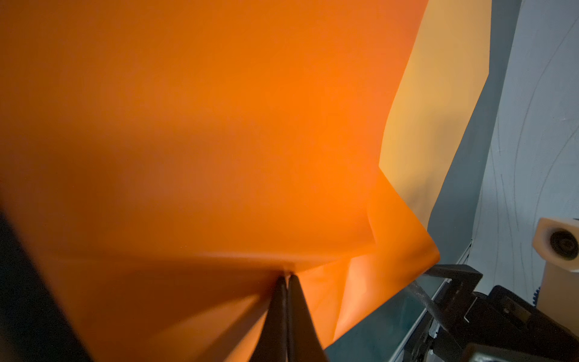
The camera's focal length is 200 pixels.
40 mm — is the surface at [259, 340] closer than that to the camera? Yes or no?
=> no
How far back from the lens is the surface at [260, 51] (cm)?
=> 6.6 cm, roughly.
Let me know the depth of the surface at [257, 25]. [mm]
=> The depth is 64 mm.
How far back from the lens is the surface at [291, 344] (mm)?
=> Its depth is about 61 mm.
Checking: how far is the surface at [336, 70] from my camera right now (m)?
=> Approximately 0.083 m.
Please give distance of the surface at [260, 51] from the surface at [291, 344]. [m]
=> Around 0.086 m, point to point.
